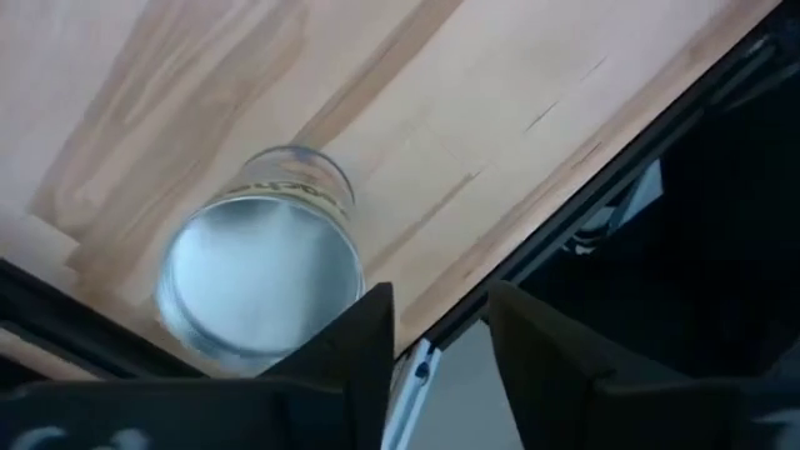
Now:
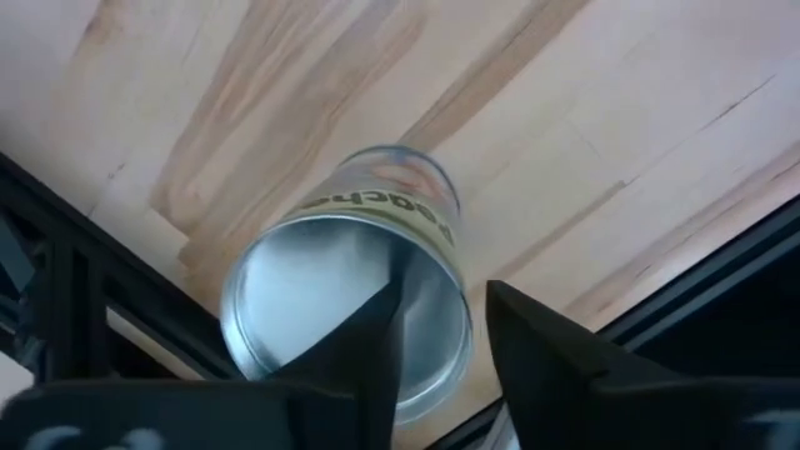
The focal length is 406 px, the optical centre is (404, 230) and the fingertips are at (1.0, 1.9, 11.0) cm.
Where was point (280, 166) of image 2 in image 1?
[178, 167]
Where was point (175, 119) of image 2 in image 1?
[63, 125]
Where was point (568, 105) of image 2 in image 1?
[426, 112]
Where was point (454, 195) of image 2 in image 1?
[348, 186]
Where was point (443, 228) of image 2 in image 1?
[342, 211]
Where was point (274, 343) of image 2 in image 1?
[205, 312]
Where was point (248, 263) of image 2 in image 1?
[178, 243]
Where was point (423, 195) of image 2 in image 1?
[324, 185]
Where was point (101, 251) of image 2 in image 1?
out of view
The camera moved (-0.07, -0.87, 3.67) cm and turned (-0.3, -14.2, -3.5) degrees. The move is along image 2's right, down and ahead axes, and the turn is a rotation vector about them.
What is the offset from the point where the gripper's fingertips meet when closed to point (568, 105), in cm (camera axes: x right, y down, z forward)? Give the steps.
Match in image 1: (426, 112)
Lens distortion: small
Without the rotation = (426, 112) rotated by (0.3, 14.2, 3.5) degrees = (538, 109)
Parallax in x = 538 - 568 = -30 px
Pixels from centre = 538 - 404 = 134 px
Depth = (focal length * move right - pixels from centre * move ahead) / parallax = (406 * (-0.07) - 134 * 3.67) / (-30) = (-28.42 - 491.78) / (-30) = -520.2 / (-30) = 17.3 cm
Right of the camera = (x - centre x) * depth / focal length = (568 - 404) * 17.3 / 406 = 7.0 cm
Down from the camera = (y - centre y) * depth / focal length = (105 - 230) * 17.3 / 406 = -5.3 cm
From the fingertips = (right, down, depth) - fingertips = (7.0, -5.3, 17.3) - (1.0, 1.9, 11.0) = (6.0, -7.2, 6.3) cm
If I closed now, would that point be between the fingertips? no
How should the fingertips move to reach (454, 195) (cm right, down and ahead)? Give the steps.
Match in image 1: (348, 186)
Lens distortion: small, but there's too little parallax to triangulate reliably
Estimated depth: about 19.2 cm
Right of the camera = (x - centre x) * depth / focal length = (454 - 404) * 19.2 / 406 = 2.4 cm
Down from the camera = (y - centre y) * depth / focal length = (195 - 230) * 19.2 / 406 = -1.7 cm
From the fingertips = (right, down, depth) - fingertips = (2.4, -1.7, 19.2) - (1.0, 1.9, 11.0) = (1.4, -3.6, 8.2) cm
If I closed now, would that point be between the fingertips? no
